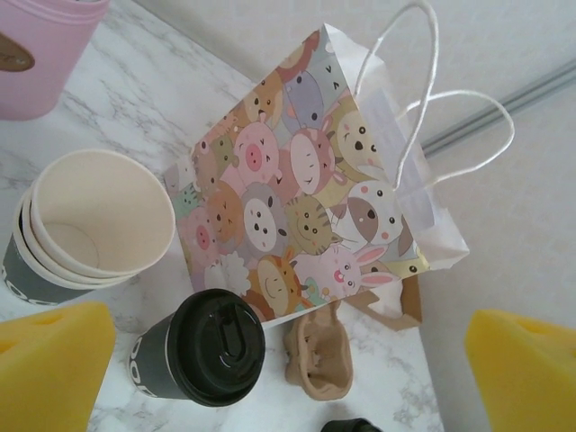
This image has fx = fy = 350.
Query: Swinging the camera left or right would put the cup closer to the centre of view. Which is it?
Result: Left
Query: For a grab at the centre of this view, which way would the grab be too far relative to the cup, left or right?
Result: Right
